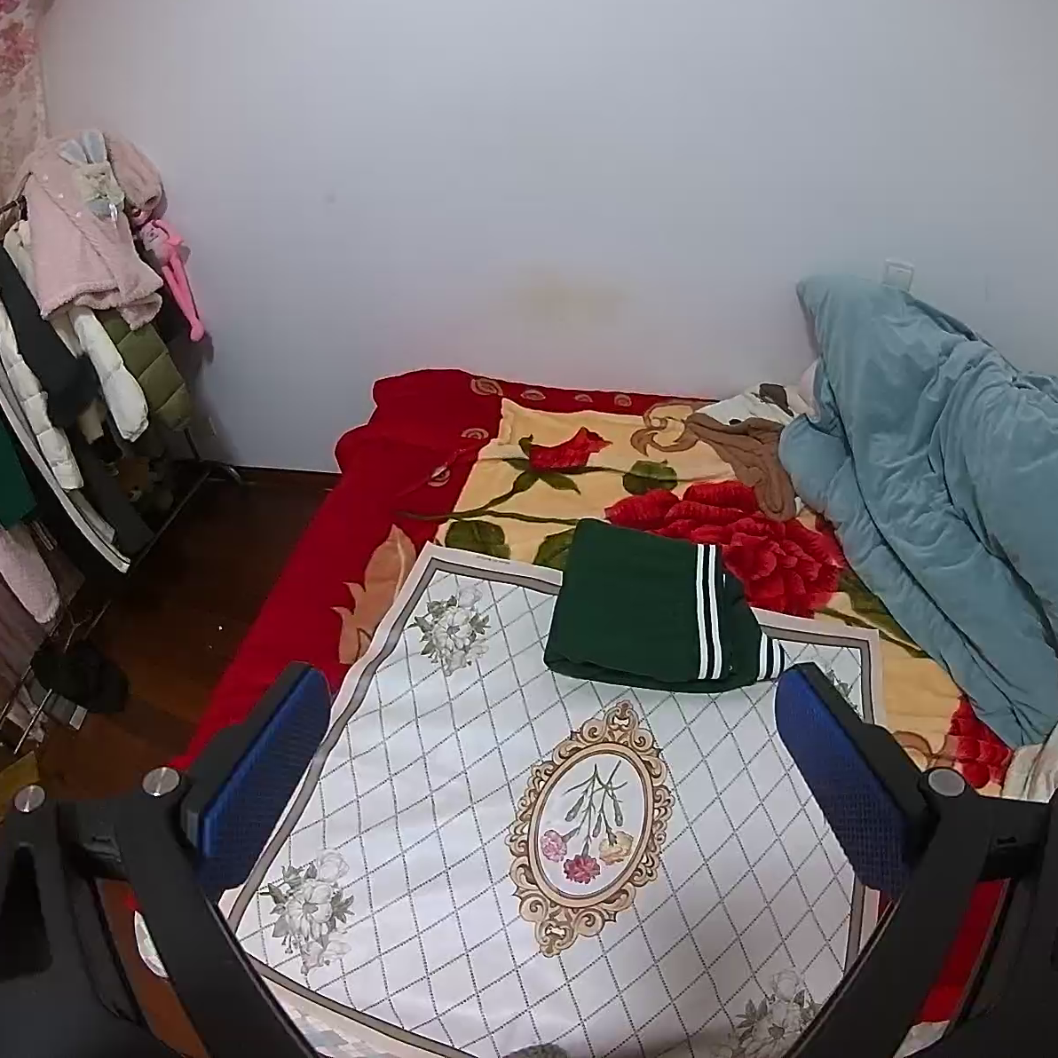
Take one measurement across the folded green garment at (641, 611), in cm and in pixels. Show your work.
Real size ≈ 30.1 cm
Edges: (558, 593), (761, 637)
Apparent size = √((761 − 558)² + (637 − 593)²) = 208 px
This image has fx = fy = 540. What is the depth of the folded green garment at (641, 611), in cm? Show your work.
Depth = focal length × real size / apparent size = 540 × 30.1 / 208 = 78.1 cm
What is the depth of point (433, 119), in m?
0.908
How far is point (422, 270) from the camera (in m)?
1.155
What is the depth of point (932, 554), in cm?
70.4
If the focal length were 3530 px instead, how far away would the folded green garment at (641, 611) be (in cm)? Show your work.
Depth = focal length × real size / apparent size = 3530 × 30.1 / 208 = 510.8 cm
